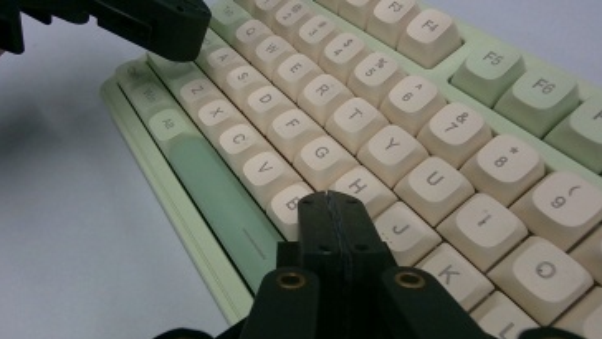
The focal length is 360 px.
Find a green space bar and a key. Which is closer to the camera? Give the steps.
Green space bar: at (243, 229), depth ≈ 11.9 cm
Key: at (543, 278), depth ≈ 9.1 cm
Comparison: 9.1 < 11.9
Closer to the camera: key
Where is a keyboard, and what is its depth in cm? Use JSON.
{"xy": [361, 98], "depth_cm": 13.8}
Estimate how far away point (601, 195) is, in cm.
9.4
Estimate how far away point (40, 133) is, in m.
0.212
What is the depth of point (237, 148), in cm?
13.6
